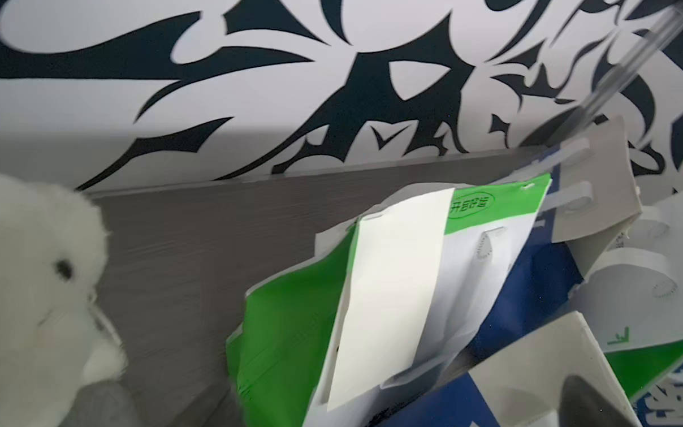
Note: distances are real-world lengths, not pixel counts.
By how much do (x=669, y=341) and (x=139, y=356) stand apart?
44.5 cm

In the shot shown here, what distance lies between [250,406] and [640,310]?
13.64 inches

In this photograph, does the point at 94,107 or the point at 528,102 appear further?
the point at 528,102

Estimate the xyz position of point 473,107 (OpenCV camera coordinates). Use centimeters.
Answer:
(24.1, -18.1, 64.9)

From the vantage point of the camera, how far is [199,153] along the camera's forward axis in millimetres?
469

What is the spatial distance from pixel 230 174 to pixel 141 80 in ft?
0.55

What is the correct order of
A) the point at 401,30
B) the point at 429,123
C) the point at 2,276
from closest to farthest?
the point at 2,276
the point at 401,30
the point at 429,123

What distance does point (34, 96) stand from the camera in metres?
0.35

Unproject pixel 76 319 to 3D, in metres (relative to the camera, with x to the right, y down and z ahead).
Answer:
(-0.124, 0.046, 0.203)

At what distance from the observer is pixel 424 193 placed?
7.92 inches

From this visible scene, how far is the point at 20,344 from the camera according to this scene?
0.597 feet

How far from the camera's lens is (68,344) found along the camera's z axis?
20.1cm

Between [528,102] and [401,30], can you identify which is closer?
[401,30]

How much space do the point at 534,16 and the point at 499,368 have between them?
51.8 centimetres

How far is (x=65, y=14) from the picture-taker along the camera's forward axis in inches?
12.07

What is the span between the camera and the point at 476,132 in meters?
0.73

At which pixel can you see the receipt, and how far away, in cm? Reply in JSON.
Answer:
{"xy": [388, 295], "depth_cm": 22.1}

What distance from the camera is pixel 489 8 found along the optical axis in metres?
0.48
